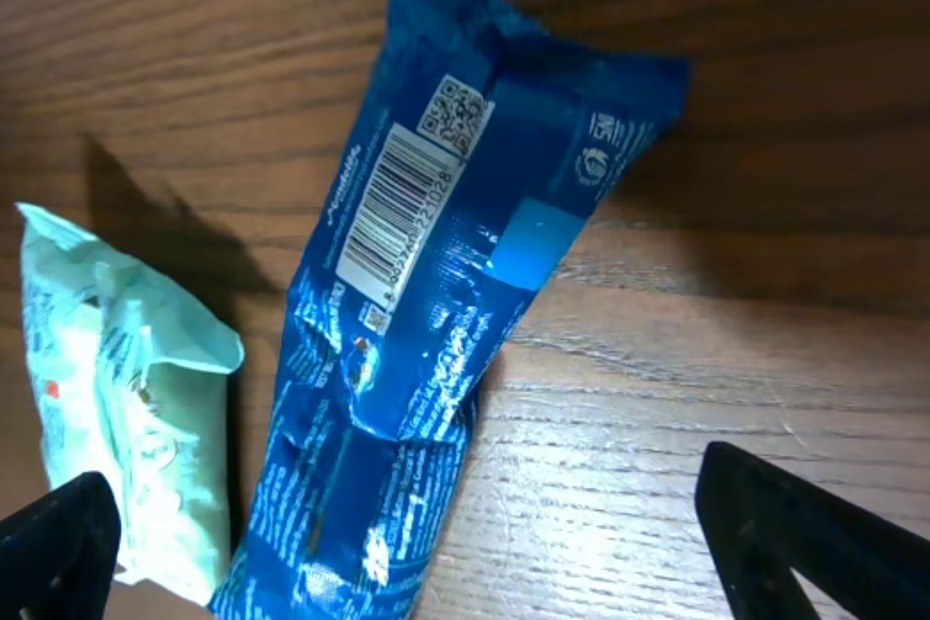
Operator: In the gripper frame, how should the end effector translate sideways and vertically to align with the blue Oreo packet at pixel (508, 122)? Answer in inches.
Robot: right by 0.8; up by 2.2
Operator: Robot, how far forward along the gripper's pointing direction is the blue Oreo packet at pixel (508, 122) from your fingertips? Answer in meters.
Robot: 0.034
